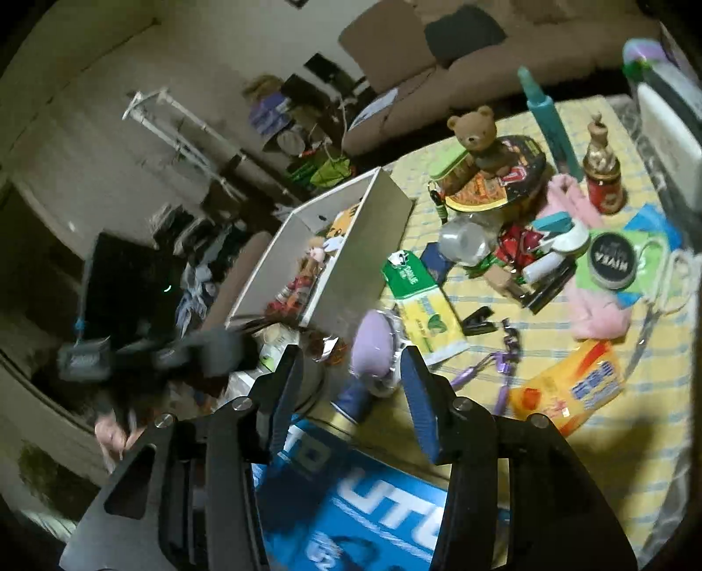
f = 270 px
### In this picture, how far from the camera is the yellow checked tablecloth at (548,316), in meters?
About 0.216 m

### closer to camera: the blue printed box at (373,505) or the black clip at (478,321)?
The blue printed box

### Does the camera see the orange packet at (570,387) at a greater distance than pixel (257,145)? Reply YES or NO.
NO

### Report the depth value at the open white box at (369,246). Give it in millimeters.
About 405 mm

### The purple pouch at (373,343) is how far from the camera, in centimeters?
About 32.8 cm

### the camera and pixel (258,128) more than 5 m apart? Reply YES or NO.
NO

